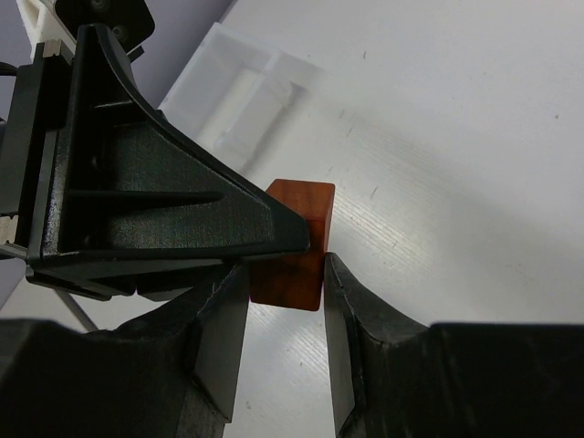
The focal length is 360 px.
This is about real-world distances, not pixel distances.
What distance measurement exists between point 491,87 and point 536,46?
0.217ft

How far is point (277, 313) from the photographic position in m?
0.44

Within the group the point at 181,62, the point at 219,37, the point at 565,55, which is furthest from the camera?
the point at 181,62

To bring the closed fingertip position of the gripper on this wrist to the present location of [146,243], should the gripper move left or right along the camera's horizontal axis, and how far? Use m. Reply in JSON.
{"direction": "left", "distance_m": 0.047}

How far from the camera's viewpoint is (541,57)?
40.0cm

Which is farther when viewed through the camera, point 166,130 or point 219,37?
point 219,37

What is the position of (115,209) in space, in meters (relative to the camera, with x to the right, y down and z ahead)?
(-0.064, -0.003, 0.125)

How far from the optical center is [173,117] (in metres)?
0.49

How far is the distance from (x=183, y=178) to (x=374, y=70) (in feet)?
1.33

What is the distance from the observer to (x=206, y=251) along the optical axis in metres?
0.12

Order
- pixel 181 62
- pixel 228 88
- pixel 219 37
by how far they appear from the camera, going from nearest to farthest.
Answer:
pixel 219 37 < pixel 228 88 < pixel 181 62

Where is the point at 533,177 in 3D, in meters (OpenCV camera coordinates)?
(0.248, -0.042, 0.376)

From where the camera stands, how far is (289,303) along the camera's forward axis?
0.14 m

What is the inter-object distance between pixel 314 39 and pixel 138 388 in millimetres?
535

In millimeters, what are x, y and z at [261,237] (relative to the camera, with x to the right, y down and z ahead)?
(-13, 7, 124)

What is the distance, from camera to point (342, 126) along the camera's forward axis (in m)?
0.46

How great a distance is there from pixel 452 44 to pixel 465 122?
10.8cm

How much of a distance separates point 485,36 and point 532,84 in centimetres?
8.3

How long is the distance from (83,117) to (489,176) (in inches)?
15.32

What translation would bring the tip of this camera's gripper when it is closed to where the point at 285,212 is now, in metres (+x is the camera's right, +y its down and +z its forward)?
(0.000, -0.020, -0.021)

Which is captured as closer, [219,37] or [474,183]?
[474,183]

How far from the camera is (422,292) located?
38.8cm

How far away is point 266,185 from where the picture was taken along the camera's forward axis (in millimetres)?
481

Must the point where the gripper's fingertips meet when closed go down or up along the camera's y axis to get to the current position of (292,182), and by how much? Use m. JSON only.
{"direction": "up", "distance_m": 0.033}

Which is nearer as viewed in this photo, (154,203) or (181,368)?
(181,368)

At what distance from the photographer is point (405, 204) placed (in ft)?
1.36

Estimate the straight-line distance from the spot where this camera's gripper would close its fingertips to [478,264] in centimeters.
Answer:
30.0
